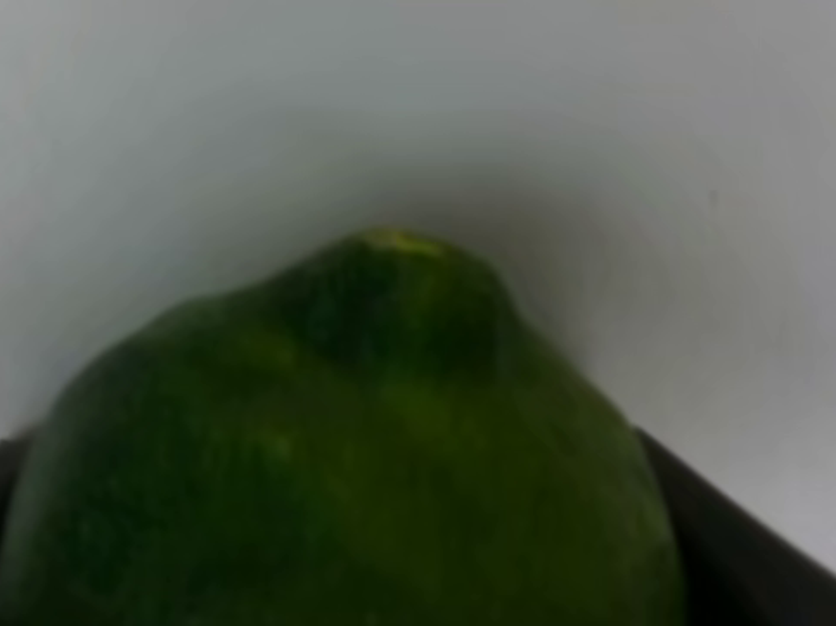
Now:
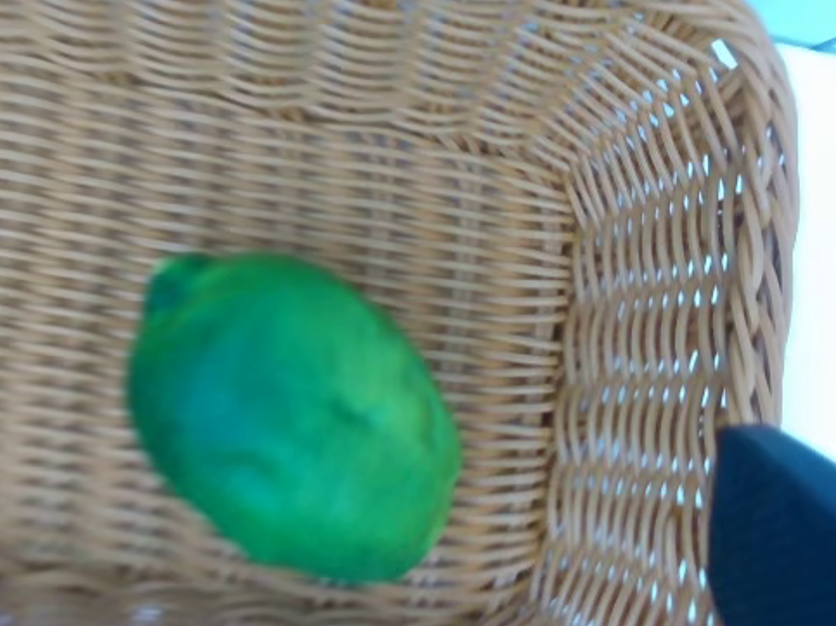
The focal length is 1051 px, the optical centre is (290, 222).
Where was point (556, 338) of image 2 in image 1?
out of view
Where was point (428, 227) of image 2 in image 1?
out of view
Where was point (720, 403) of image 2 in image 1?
out of view
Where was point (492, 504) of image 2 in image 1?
out of view
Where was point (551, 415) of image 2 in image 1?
out of view
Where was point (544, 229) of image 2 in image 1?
out of view
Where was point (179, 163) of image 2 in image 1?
out of view
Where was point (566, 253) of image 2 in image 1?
out of view
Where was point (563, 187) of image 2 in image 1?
out of view
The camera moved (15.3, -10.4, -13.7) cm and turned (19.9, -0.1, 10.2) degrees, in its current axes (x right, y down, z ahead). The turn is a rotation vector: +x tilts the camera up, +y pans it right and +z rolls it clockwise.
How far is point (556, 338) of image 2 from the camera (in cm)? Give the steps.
Same point in image 1: out of view, so can't triangulate
Depth by eye: about 33.3 cm
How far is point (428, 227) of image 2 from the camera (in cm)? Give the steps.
Same point in image 1: out of view, so can't triangulate
Depth by eye: about 33.6 cm
